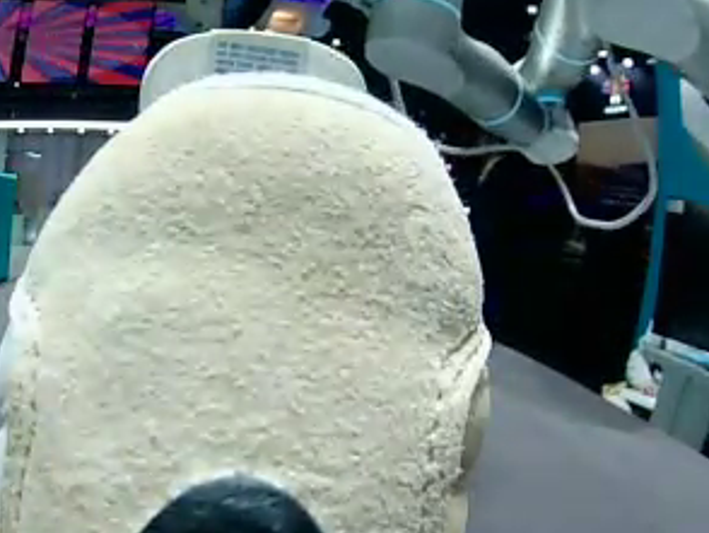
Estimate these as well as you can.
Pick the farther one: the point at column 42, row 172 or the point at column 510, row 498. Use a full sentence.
Checking the point at column 42, row 172 against the point at column 510, row 498, the farther from the camera turns out to be the point at column 42, row 172.
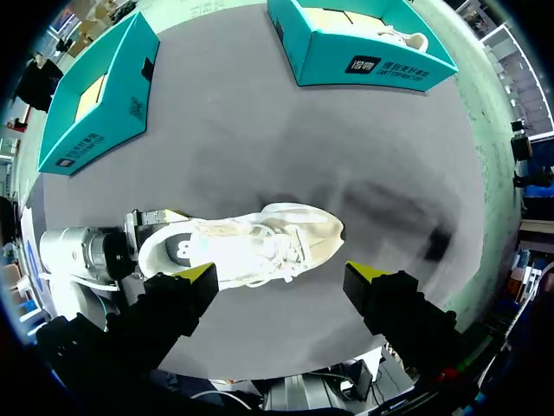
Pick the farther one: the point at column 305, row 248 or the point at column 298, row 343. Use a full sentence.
Checking the point at column 305, row 248 against the point at column 298, row 343, the farther from the camera turns out to be the point at column 298, row 343.
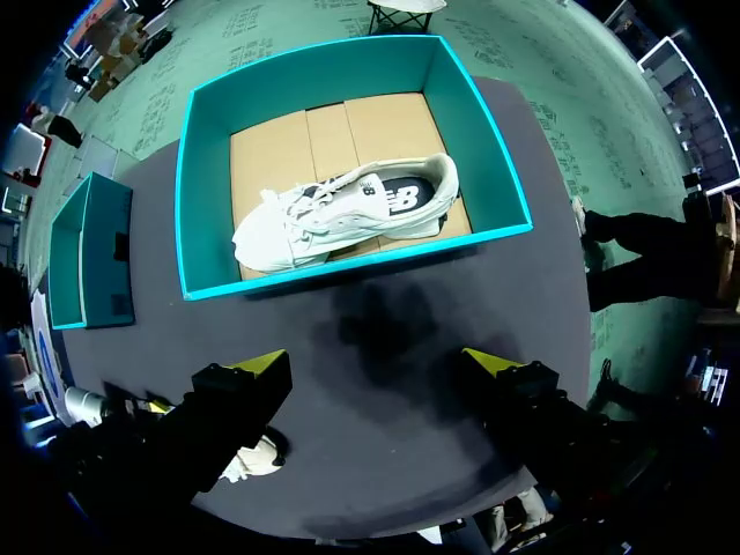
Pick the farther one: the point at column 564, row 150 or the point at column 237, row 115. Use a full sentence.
Checking the point at column 564, row 150 against the point at column 237, row 115, the farther from the camera turns out to be the point at column 564, row 150.
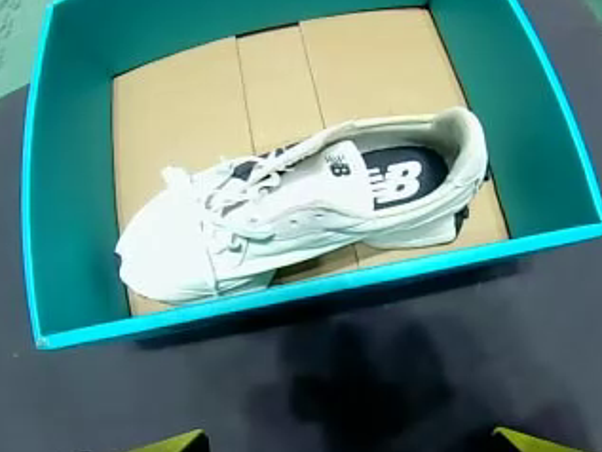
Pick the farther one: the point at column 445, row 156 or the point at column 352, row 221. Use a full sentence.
Checking the point at column 445, row 156 against the point at column 352, row 221, the farther from the camera turns out to be the point at column 445, row 156.
